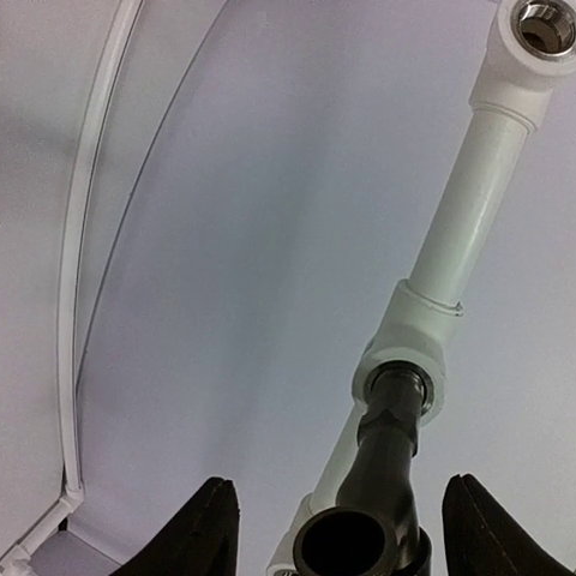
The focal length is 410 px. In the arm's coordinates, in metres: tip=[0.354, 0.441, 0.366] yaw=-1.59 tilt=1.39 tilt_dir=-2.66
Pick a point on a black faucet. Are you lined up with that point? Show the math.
Black faucet: at (389, 444)
Going straight down, the gripper lands at: (342, 499)
Error right in the picture ≈ 0.013 m
Error up in the picture ≈ -0.018 m (measured in the arm's xy plane; from this camera angle, the point appears above the landing spot)
Picture right, in the arm's axes = (cos(yaw), sin(yaw)) = (cos(-1.59), sin(-1.59)) = (-0.019, -1.000)
Picture up, in the arm's axes = (-sin(yaw), cos(yaw)) = (1.000, -0.019)
Move = error right × picture right + error up × picture up = 0.013 × (-0.019, -1.000) + (-0.018) × (1.000, -0.019) = (-0.018, -0.013) m
Goal = tip + move = (0.354, 0.441) + (-0.018, -0.013) = (0.336, 0.428) m
Length of the move = √((-0.018)² + (-0.013)²) = 0.022 m
Lined up (within 0.02 m)? 0.022 ≥ 0.02, so no
